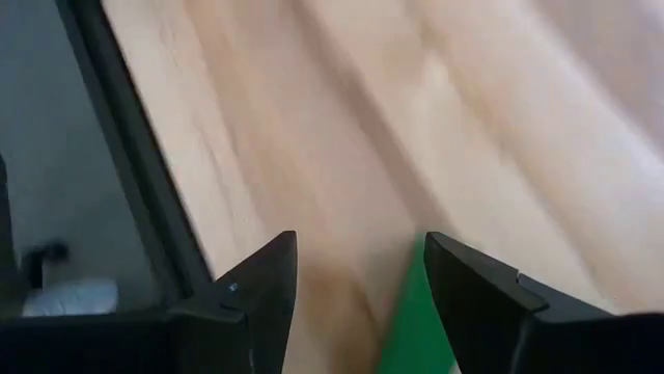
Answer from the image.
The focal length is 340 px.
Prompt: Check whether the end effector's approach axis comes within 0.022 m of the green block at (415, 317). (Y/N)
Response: N.

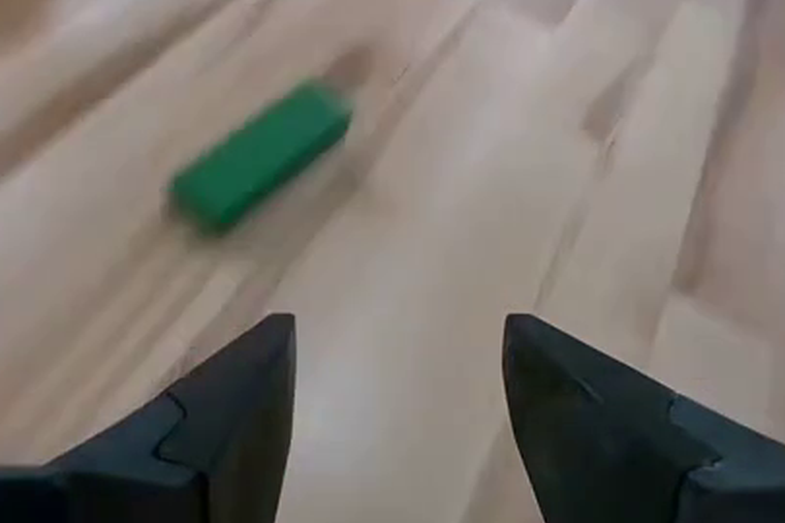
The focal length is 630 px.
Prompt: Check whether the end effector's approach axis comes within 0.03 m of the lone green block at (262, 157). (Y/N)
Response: N.

